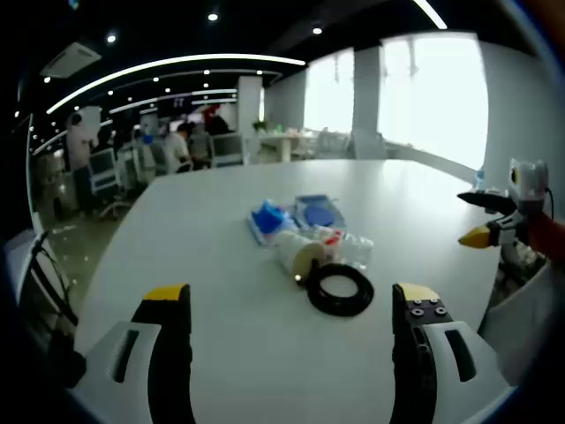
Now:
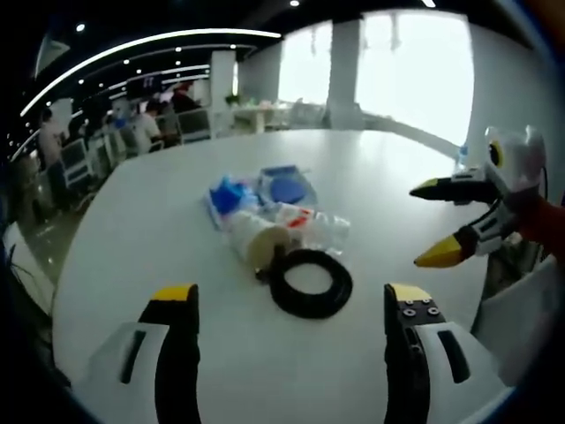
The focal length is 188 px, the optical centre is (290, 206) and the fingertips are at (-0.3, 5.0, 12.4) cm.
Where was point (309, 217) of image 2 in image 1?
[340, 238]
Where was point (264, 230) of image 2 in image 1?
[306, 245]
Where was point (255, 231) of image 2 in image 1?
[298, 247]
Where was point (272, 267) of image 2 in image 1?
[310, 276]
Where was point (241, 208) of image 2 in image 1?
[282, 228]
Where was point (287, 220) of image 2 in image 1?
[323, 239]
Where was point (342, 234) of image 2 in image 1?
[367, 252]
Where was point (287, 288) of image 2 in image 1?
[322, 293]
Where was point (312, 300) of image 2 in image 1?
[342, 302]
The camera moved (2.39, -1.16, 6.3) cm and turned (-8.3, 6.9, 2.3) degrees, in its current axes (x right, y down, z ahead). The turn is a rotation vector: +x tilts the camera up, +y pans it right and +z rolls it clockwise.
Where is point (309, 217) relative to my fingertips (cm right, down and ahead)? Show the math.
Match in image 1: (340, 238)
Lens distortion: small
With the camera's turn undone = (340, 238) rotated by (8.3, -6.9, -2.3) degrees = (317, 209)
Disparity in x = 317 − 309 = 8 px, too small to triangulate
Depth by eye ≈ 27.7 cm
Right of the camera = (x − centre x) × depth ÷ focal length = (309 − 290) × 27.7 ÷ 188 = 2.8 cm
Down from the camera = (y − centre y) × depth ÷ focal length = (217 − 206) × 27.7 ÷ 188 = 1.6 cm
Offset = (right, down, depth) − fingertips = (2.8, 1.6, 27.7) − (-0.3, 5.0, 12.4) = (3.1, -3.4, 15.3) cm
Between the fingers? no
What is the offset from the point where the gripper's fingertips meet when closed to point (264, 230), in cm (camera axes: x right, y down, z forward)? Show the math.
Match in image 1: (306, 245)
Lens distortion: too large to triangulate
Depth by eye ≈ 22.5 cm
Right of the camera = (x − centre x) × depth ÷ focal length = (264 − 290) × 22.5 ÷ 188 = -3.1 cm
Down from the camera = (y − centre y) × depth ÷ focal length = (230 − 206) × 22.5 ÷ 188 = 2.9 cm
Offset = (right, down, depth) − fingertips = (-3.1, 2.9, 22.5) − (-0.3, 5.0, 12.4) = (-2.8, -2.1, 10.1) cm
Between the fingers? no
